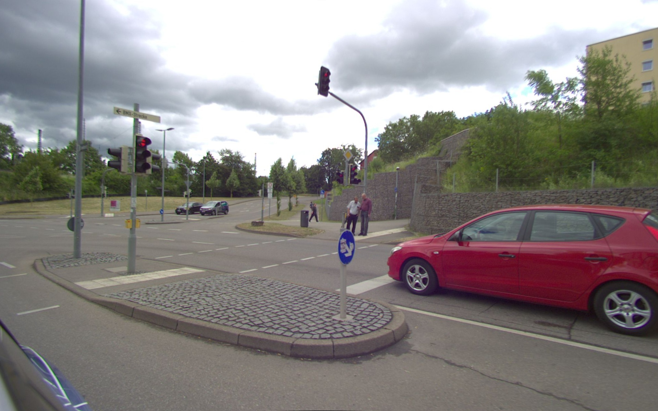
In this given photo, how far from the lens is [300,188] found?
54.0m

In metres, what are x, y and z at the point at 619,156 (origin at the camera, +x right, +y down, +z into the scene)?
(11.30, -1.77, 13.07)

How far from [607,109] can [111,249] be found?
19.8 metres

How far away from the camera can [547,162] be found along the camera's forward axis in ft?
49.4

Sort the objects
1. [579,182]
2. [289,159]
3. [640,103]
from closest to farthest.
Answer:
[579,182] → [640,103] → [289,159]

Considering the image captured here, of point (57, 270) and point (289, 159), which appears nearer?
point (57, 270)

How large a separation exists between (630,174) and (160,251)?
53.4 ft

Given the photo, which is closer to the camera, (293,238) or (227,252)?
(227,252)

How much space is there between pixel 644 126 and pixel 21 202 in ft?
229

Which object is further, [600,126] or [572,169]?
[572,169]

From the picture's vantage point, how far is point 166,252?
10952 mm

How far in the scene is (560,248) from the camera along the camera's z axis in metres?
4.25

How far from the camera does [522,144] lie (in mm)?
14245

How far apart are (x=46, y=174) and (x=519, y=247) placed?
7186cm

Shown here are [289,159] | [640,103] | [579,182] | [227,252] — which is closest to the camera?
[227,252]

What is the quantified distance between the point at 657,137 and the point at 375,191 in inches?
673

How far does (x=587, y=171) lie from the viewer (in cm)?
1224

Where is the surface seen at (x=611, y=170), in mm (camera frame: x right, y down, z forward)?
(10188, -1161, 12132)

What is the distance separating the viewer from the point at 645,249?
375 cm

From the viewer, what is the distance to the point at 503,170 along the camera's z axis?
48.5 ft

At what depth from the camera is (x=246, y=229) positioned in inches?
758

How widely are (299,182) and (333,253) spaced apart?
43.6 metres

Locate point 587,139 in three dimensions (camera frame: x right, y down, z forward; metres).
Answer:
(9.92, -2.38, 12.87)
